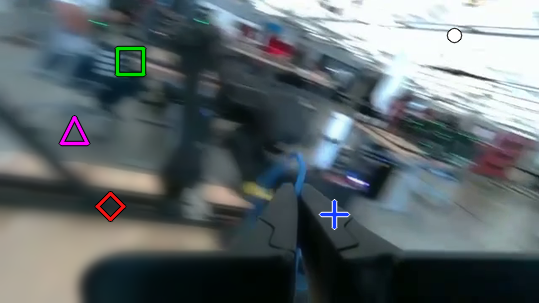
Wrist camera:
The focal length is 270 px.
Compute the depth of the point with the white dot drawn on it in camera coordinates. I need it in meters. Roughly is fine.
3.9 m

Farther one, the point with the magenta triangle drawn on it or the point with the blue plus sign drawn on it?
the point with the magenta triangle drawn on it

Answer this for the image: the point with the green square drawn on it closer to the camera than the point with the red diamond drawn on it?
no

